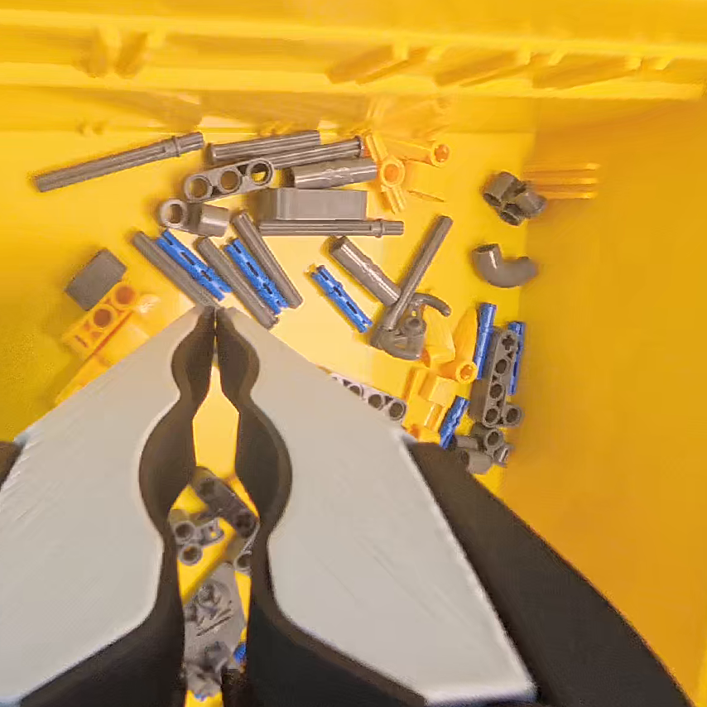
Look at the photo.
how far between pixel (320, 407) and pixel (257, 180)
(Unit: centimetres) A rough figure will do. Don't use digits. nine centimetres
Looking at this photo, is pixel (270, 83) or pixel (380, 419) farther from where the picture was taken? pixel (270, 83)
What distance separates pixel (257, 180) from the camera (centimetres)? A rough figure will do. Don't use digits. eighteen centimetres
